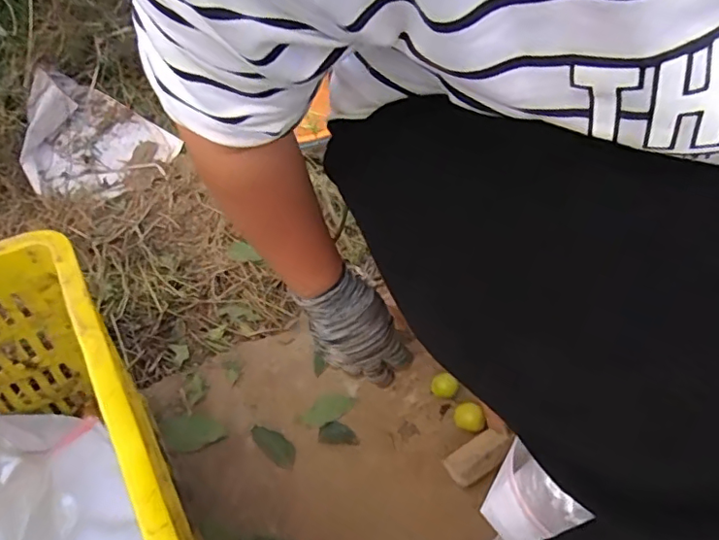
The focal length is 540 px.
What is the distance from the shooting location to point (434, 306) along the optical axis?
15.27 inches

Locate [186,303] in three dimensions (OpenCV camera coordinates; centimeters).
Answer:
(-25.5, 4.9, 78.5)

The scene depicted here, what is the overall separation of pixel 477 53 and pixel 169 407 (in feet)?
1.855

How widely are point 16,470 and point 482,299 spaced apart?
39.9cm

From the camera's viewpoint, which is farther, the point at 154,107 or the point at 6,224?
the point at 154,107

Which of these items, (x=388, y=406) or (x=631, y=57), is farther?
(x=388, y=406)

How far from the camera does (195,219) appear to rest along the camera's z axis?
0.861 meters

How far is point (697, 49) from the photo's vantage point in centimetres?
18.2

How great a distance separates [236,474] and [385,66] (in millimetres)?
457

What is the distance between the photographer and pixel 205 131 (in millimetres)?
328

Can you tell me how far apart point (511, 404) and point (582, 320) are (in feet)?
0.208

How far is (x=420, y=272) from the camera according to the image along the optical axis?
397 millimetres

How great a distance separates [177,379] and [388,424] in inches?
10.57

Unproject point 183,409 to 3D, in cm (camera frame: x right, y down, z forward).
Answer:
(-21.0, 16.7, 63.6)

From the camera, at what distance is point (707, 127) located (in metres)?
0.208

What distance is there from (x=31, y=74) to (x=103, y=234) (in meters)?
0.307

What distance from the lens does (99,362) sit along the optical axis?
36.1 cm

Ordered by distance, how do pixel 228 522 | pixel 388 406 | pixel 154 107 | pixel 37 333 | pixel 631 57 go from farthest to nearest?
pixel 154 107
pixel 388 406
pixel 228 522
pixel 37 333
pixel 631 57

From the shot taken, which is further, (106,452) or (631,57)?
(106,452)

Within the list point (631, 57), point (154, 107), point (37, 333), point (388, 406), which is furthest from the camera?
point (154, 107)

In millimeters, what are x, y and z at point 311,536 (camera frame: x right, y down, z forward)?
(-50, 278, 559)

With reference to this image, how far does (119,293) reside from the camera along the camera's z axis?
75.6cm

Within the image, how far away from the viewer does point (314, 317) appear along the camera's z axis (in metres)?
0.537
